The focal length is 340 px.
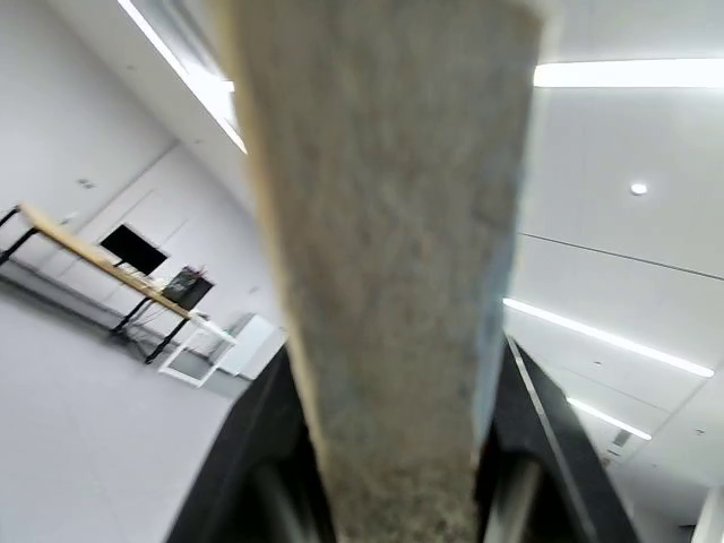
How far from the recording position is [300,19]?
0.037m

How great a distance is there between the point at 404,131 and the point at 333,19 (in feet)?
0.045

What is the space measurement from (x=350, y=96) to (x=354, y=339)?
1.28 inches

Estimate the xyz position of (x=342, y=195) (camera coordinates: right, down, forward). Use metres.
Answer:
(-0.004, -0.012, 0.044)

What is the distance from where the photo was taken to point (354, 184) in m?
0.044

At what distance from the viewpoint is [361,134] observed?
0.042 m

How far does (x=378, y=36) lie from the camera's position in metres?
0.038

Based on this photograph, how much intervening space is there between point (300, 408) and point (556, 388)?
4.4cm

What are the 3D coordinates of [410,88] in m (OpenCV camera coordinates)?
(0.004, -0.024, 0.040)

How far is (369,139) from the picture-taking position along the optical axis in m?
0.042

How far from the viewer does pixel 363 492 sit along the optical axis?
2.30 inches

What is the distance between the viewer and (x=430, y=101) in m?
0.041

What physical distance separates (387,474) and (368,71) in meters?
0.059

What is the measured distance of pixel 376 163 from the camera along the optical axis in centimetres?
4.3

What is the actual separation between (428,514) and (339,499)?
1.5 centimetres

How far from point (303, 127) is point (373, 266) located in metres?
0.019

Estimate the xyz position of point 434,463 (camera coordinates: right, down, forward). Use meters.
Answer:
(0.010, 0.029, 0.057)

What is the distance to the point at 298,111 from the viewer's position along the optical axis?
0.132ft
